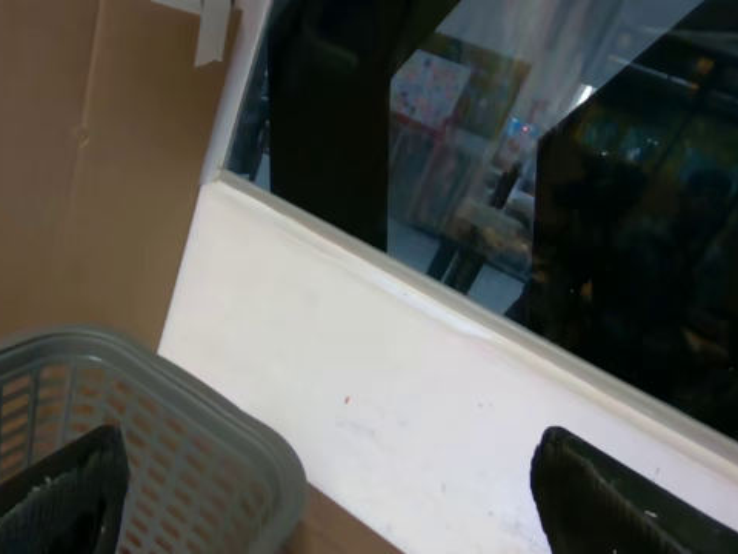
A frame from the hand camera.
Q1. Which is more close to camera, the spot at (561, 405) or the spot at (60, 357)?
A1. The spot at (60, 357), I think.

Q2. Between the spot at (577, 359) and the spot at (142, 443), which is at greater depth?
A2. the spot at (577, 359)

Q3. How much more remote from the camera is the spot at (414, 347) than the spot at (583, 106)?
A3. It's 10.9 centimeters deeper.

